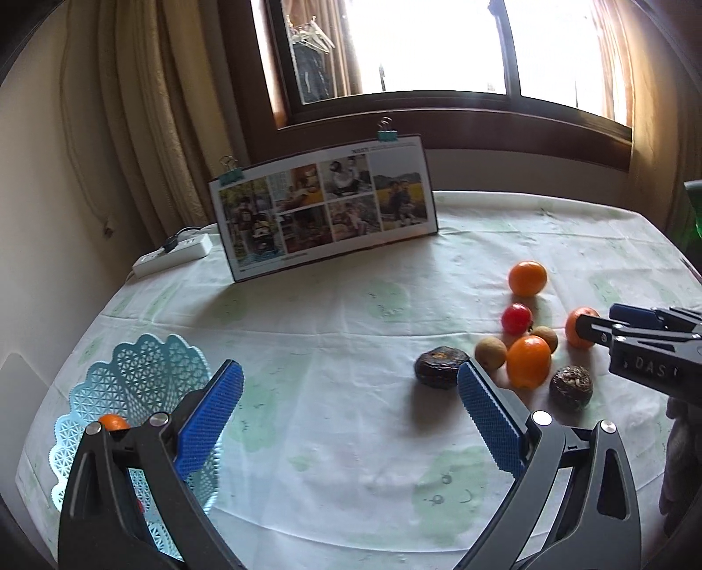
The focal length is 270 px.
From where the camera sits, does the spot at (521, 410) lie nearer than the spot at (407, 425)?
Yes.

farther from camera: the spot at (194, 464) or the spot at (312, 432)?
The spot at (312, 432) is further away.

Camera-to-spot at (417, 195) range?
Around 0.348 meters.

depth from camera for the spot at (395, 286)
Its depth is about 0.291 meters.

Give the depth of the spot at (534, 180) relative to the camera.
That's 0.596 meters.

